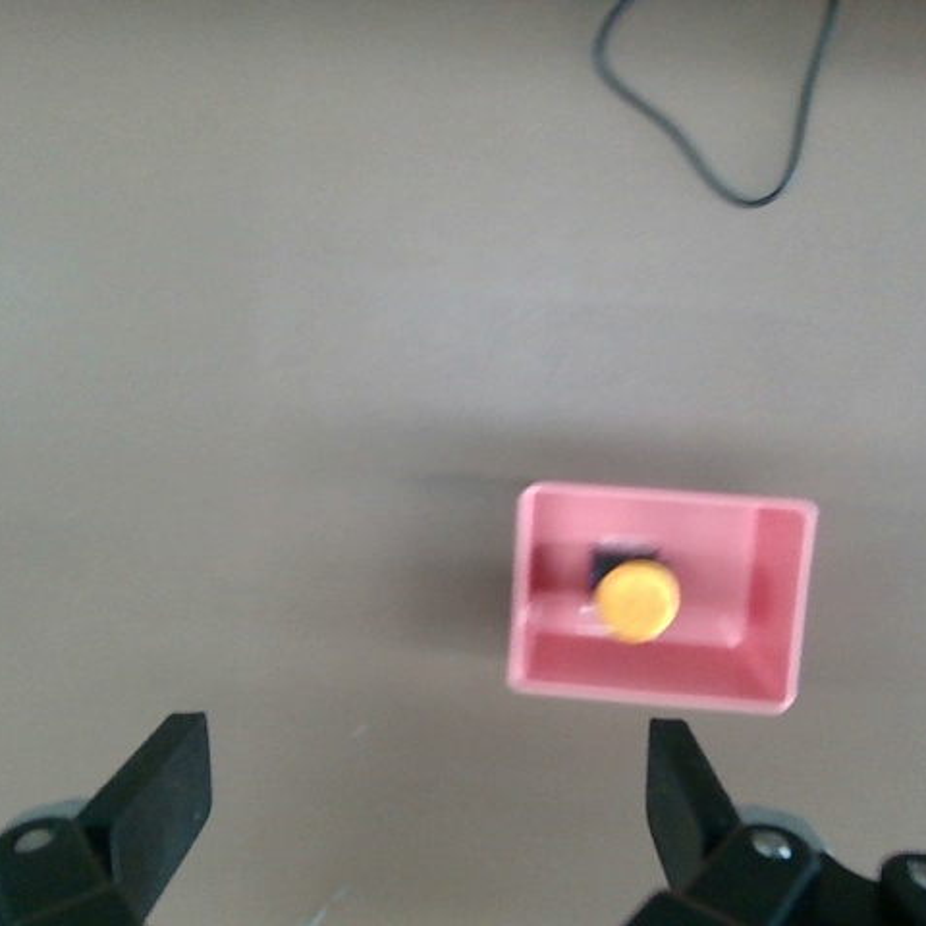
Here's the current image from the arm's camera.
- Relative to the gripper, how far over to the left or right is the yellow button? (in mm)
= 87 to the right
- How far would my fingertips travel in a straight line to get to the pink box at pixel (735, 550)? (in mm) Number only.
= 320
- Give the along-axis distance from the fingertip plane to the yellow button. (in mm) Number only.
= 197
